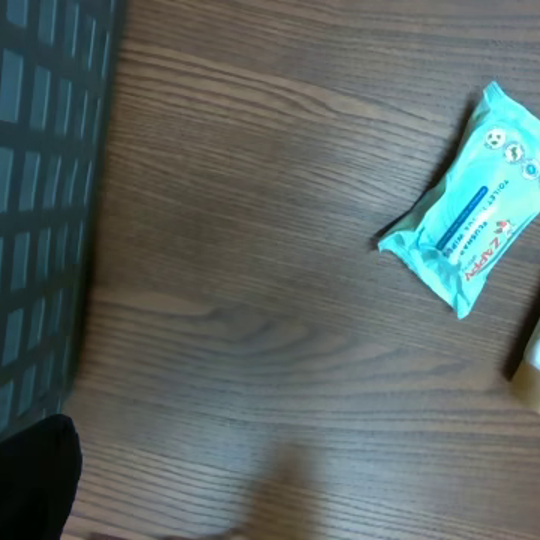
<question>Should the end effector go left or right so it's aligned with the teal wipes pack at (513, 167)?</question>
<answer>Right.</answer>
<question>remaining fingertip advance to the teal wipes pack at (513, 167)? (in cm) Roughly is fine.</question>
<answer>23 centimetres.</answer>
